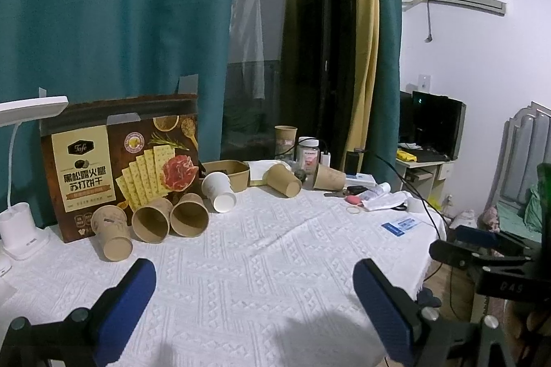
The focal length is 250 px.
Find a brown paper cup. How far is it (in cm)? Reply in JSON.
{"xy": [189, 216], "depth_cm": 50.4}
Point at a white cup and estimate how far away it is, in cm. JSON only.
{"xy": [216, 185], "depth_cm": 57.1}
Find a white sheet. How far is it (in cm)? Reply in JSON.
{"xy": [255, 339], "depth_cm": 26.7}
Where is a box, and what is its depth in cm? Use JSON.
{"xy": [128, 152], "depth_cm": 44.1}
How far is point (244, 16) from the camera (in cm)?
136.8
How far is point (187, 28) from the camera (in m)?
0.505
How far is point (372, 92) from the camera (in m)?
1.078
